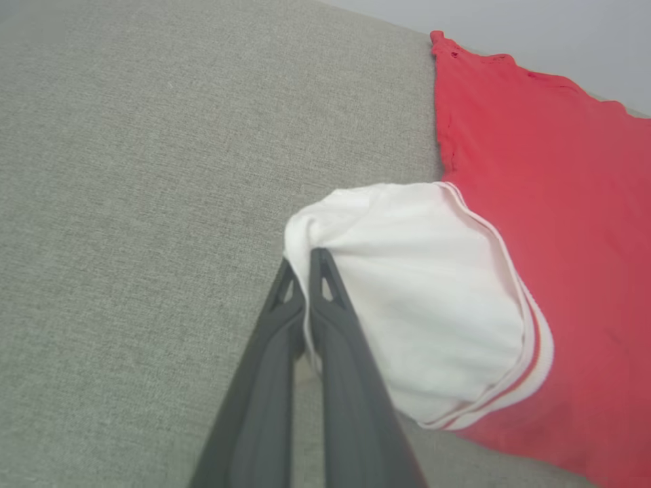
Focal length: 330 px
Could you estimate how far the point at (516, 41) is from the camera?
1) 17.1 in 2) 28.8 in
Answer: 1
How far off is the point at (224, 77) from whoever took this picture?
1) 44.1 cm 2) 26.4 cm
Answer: 2
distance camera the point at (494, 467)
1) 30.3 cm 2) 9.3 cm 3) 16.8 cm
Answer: 3
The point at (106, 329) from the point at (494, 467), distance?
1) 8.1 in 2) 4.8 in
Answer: 1
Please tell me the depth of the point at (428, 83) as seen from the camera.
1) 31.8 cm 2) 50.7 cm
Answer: 1
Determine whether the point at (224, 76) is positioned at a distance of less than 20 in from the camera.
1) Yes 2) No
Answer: 1
